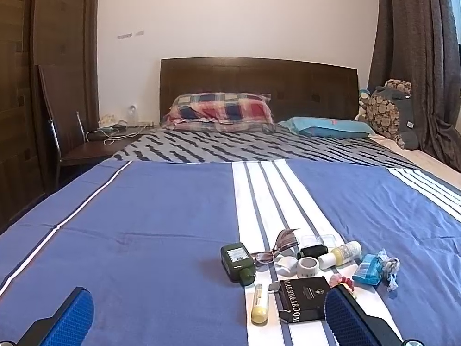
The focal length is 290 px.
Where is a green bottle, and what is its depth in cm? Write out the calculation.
Position in the image: (237, 262)
Endpoints: (226, 271), (251, 258)
Size in pixels = √((251 − 226)² + (271 − 258)²) = 28 px
Actual size ≈ 4.4 cm
Depth = focal length × actual size / size in pixels = 290 × 4.4 / 28 = 45.6 cm
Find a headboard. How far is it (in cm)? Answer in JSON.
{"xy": [302, 88], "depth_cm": 187.1}
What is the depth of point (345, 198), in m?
0.706
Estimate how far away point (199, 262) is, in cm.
46.7
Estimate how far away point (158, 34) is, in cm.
184.4
